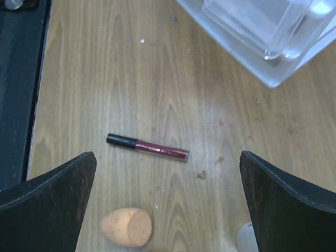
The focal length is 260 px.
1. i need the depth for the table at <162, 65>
0.361 metres
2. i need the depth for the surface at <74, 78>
0.363 metres
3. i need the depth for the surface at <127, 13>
0.395 metres
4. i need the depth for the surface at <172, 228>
0.290 metres
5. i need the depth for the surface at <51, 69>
0.372 metres
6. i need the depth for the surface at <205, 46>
0.366 metres
